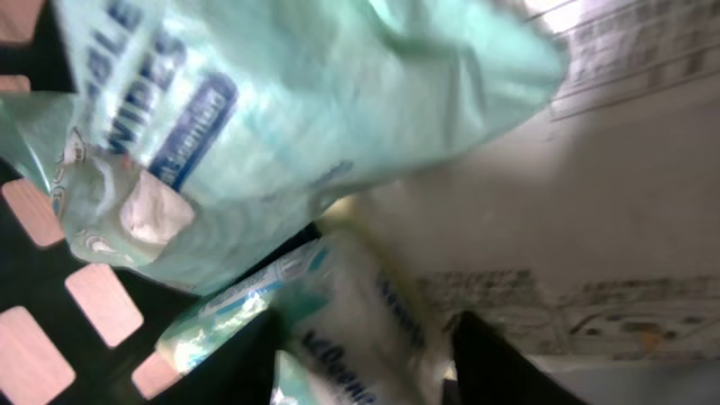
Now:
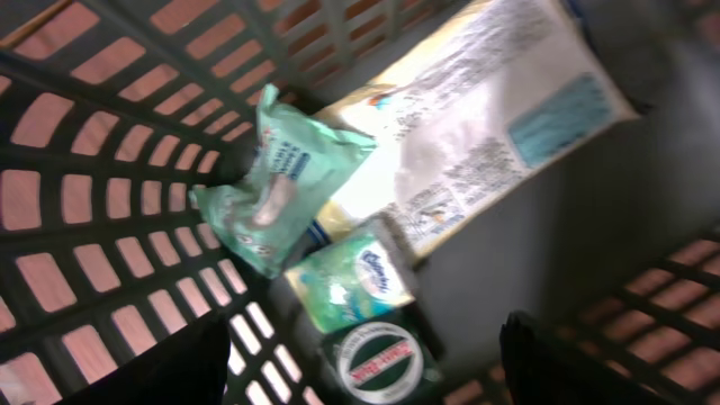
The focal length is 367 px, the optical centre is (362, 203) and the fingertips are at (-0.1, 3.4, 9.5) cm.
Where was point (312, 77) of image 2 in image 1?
out of view
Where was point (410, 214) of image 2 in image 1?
[562, 306]
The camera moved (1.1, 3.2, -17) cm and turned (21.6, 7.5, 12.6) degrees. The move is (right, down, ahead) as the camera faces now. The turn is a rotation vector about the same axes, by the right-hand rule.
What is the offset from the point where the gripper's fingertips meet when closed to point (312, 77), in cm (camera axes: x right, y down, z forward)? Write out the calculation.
Same point in image 1: out of view, so can't triangulate
Estimated depth ≈ 23.8 cm
Right of the camera = (x - centre x) · depth / focal length = (312 - 362) · 23.8 / 367 = -3.2 cm
Down from the camera = (y - centre y) · depth / focal length = (77 - 203) · 23.8 / 367 = -8.2 cm
Offset = (right, down, depth) - fingertips = (-3.2, -8.2, 23.8) - (-0.1, 3.4, 9.5) = (-3.1, -11.6, 14.3) cm
Between the fingers? no
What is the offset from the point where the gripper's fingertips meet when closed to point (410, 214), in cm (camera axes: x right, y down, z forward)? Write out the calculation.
Same point in image 1: (562, 306)
Lens distortion: small
With the camera's turn undone = (562, 306) rotated by (-21.6, -7.5, -12.6) degrees = (566, 416)
Shift in y = 416 - 214 = 202 px
Pixels from centre = 416 - 203 = 213 px
Depth = (focal length · move down - pixels from centre · move ahead) / shift = (367 · 3.2 - 213 · (-17)) / 202 = (1174.4 - (-3621)) / 202 = 4795.4 / 202 = 23.7 cm
Right of the camera = (x - centre x) · depth / focal length = (410 - 362) · 23.7 / 367 = 3.1 cm
Down from the camera = (y - centre y) · depth / focal length = (214 - 203) · 23.7 / 367 = 0.7 cm
Offset = (right, down, depth) - fingertips = (3.1, 0.7, 23.7) - (-0.1, 3.4, 9.5) = (3.2, -2.7, 14.2) cm
Between the fingers? no
